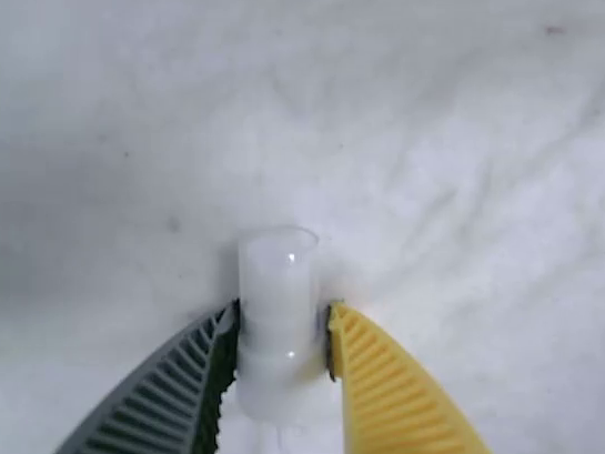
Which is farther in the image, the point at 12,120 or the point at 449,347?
the point at 449,347

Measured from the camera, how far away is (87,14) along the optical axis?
107 millimetres

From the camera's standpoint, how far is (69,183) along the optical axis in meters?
0.118

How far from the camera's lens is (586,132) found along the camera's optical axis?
0.386 ft

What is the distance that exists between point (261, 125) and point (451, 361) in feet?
0.263

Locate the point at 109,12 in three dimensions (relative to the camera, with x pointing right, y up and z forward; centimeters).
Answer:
(-4.1, 4.5, 10.7)

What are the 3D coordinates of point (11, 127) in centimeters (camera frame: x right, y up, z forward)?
(-6.6, 2.3, 11.3)

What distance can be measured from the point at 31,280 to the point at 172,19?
72mm

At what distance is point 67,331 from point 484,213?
0.110m

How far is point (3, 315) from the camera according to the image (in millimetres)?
127

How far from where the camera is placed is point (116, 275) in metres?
0.125

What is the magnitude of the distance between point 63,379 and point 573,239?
0.450ft

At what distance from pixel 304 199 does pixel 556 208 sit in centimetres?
6.1

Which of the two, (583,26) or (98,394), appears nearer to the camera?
(583,26)

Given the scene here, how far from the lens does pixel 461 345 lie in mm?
134

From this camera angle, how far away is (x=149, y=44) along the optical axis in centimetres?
10.9

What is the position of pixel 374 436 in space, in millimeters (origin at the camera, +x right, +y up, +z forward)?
(12, -35, 84)

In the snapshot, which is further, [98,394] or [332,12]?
[98,394]

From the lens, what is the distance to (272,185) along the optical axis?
0.119 meters

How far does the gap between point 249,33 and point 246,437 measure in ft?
0.350

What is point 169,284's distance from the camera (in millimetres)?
126
